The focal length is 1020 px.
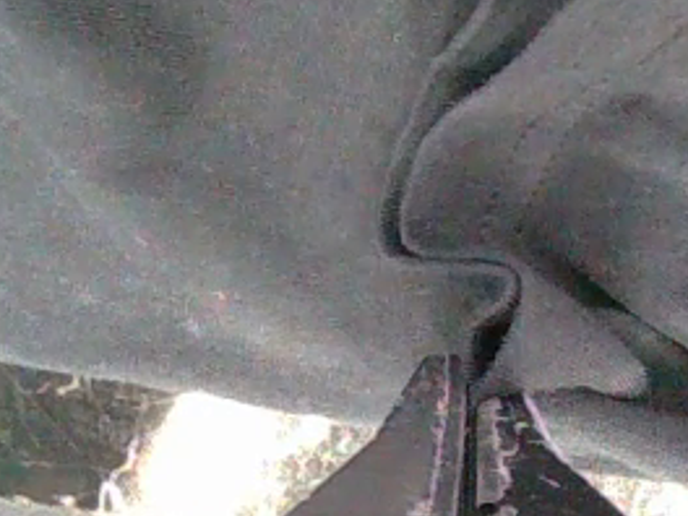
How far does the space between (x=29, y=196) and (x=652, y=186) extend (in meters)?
0.091

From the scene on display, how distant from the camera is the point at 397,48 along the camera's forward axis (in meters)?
0.134

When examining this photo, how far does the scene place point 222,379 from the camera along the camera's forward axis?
176 mm

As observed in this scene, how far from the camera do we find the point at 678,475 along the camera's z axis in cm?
16.3

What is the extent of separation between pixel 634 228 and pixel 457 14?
3.8 centimetres

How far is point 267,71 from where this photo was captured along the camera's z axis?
0.462ft

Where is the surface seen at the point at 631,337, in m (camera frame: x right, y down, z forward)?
(0.043, 0.012, 0.149)

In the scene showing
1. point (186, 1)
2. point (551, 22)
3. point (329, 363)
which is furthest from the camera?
point (329, 363)

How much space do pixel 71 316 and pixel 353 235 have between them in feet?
0.163

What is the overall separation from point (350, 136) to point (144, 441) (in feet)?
0.290

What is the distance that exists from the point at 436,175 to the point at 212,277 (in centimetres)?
4.1

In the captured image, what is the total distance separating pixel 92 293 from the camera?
167 mm

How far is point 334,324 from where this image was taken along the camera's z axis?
16.0 cm

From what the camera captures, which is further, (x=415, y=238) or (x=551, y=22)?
(x=415, y=238)

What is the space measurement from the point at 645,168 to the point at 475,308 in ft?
0.116

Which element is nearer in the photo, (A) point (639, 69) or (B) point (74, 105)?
(A) point (639, 69)

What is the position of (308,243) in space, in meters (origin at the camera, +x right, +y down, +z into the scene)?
(-0.005, -0.002, 0.154)

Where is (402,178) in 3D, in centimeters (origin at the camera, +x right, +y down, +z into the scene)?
(0.8, -1.1, 14.2)

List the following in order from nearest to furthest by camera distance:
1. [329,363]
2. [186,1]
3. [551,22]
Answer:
[551,22] → [186,1] → [329,363]

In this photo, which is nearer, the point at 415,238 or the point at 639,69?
the point at 639,69

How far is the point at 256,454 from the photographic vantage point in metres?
0.201

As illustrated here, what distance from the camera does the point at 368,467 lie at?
4.02 inches

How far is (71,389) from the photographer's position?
19.7cm
